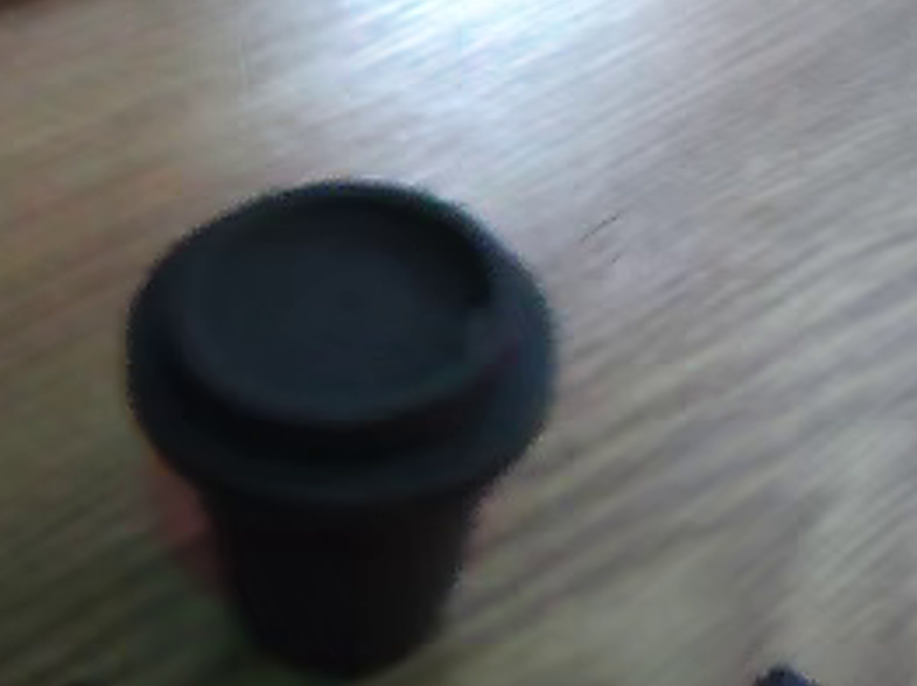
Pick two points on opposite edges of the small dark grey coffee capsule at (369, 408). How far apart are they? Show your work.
True size ≈ 3.3 cm
Edge pixels: (193, 496), (550, 318)
Apparent size = √((550 - 193)² + (496 - 318)²) = 399 px
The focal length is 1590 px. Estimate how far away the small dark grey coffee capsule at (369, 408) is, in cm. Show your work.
Distance = focal length × true size / apparent size = 1590 × 3.3 / 399 = 13.2 cm
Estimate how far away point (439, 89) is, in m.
0.22
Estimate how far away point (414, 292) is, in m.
0.13
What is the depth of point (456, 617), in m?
0.16
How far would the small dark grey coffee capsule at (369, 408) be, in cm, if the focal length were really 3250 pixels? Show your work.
Distance = focal length × true size / apparent size = 3250 × 3.3 / 399 = 26.9 cm
